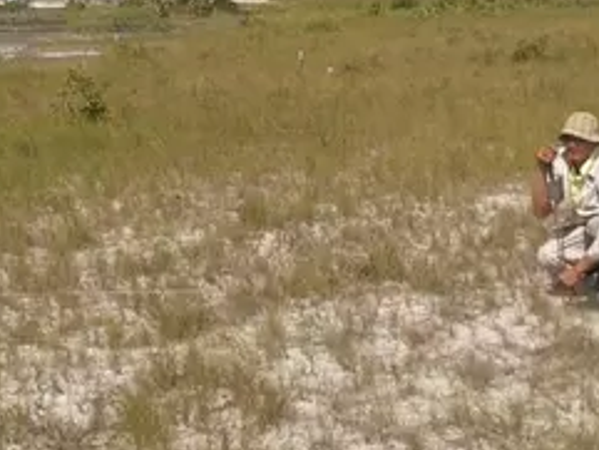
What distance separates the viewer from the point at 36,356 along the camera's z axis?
6.39m

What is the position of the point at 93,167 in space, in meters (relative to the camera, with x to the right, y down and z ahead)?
(-1.92, -0.53, 11.21)

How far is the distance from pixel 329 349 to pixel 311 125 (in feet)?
22.7

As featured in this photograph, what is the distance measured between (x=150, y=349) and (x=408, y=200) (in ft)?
12.2

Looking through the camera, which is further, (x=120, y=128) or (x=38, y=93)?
(x=38, y=93)

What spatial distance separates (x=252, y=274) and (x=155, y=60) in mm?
13803

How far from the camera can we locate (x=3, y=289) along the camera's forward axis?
7582 mm

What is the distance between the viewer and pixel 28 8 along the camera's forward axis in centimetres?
4988

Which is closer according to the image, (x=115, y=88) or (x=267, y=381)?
(x=267, y=381)

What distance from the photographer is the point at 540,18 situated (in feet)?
87.6

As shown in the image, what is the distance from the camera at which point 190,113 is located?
14.2 m

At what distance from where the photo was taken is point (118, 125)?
44.1 feet

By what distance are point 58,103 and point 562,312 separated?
969 centimetres

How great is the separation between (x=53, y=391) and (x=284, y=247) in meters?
2.88

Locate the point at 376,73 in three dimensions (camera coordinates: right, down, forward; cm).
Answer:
(113, -223, 1785)

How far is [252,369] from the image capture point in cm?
603

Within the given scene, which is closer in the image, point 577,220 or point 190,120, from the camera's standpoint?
point 577,220

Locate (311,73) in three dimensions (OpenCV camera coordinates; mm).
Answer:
(184, -2280, 18225)

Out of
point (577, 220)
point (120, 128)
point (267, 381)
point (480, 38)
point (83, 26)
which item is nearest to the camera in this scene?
point (267, 381)

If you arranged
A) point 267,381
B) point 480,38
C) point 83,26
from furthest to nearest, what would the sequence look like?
point 83,26 > point 480,38 > point 267,381

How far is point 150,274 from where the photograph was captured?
7.91m

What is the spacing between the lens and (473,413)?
18.1 feet

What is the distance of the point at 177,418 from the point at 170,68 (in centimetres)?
1474
